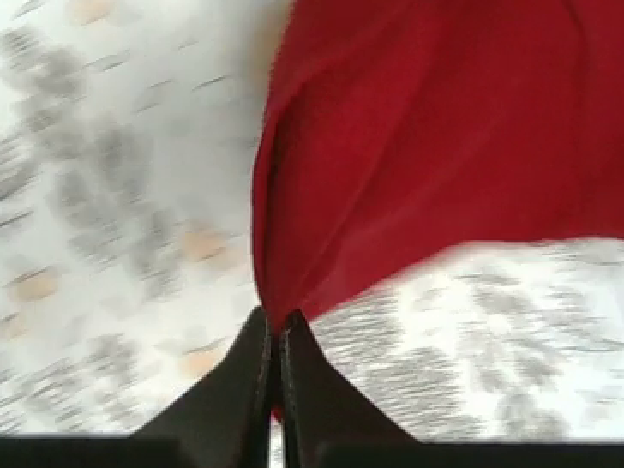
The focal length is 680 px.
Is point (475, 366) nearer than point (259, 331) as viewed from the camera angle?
No

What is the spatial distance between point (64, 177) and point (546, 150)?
17.3 centimetres

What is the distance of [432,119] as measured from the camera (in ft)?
0.75

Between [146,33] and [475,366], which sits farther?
[475,366]

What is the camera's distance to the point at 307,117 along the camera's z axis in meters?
0.17

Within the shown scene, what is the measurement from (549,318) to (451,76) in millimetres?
112

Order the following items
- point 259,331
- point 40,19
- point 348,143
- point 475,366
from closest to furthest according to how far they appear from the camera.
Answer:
point 259,331 → point 348,143 → point 40,19 → point 475,366

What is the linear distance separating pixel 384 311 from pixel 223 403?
0.595ft

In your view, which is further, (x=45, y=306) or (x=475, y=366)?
(x=475, y=366)

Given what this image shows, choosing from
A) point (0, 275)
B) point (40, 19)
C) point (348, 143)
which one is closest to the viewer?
point (348, 143)

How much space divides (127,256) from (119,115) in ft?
0.17

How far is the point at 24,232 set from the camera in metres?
0.23

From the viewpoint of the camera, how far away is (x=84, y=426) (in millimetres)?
258

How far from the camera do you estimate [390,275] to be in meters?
0.26

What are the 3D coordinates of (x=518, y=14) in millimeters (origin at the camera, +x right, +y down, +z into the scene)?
(71, -76, 235)

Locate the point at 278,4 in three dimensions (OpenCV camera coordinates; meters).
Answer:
(-0.011, -0.077, 0.225)

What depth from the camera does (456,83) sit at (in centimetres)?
22.9

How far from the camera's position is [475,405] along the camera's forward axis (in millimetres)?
285

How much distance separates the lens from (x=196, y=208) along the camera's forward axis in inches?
9.48

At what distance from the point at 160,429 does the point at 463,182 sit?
177 millimetres

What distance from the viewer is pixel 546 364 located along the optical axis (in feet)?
0.93

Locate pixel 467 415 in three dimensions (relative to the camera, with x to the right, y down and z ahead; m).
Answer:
(0.065, 0.076, 0.285)

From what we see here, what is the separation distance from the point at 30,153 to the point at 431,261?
15.1 cm
